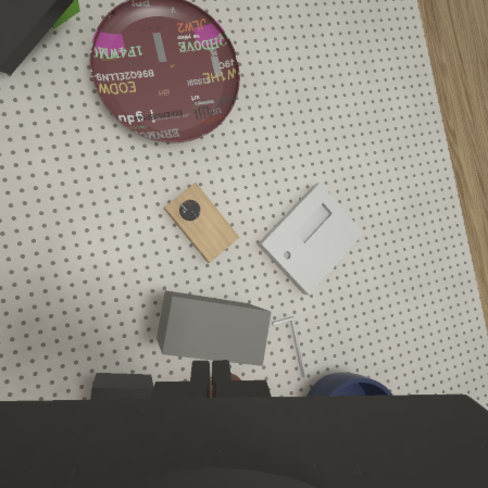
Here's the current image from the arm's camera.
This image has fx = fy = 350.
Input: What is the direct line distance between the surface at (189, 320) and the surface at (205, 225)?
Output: 11.1 cm
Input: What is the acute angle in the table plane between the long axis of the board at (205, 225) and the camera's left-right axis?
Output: 50°
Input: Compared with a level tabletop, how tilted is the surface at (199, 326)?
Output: 0°
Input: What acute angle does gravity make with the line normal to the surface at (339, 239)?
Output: 0°
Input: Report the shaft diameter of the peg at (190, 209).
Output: 2.2 cm
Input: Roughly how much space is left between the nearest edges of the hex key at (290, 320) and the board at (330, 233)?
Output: 2.9 cm
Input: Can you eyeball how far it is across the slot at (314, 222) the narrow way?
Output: 1.7 cm
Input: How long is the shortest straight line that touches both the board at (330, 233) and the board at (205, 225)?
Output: 2.6 cm
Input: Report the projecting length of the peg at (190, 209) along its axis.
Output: 0.6 cm
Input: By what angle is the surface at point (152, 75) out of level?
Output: 0°
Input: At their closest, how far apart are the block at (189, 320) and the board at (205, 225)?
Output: 3.8 cm
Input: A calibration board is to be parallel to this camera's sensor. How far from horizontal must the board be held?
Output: 19°
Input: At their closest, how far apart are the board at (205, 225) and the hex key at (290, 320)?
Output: 10.3 cm
